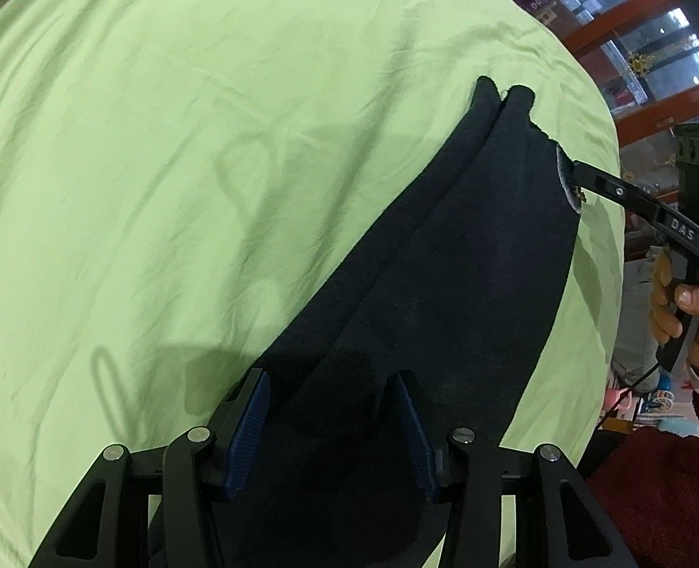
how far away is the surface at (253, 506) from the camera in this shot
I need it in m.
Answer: I'd say 0.105 metres.
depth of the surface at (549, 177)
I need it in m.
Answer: It's 0.185 metres away.
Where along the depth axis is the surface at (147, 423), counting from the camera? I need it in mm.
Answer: About 90 millimetres.
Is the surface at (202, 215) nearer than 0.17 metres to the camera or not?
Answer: Yes.
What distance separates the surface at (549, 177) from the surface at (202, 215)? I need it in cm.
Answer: My estimate is 23.1 centimetres.
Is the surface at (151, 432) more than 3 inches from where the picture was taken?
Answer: Yes.
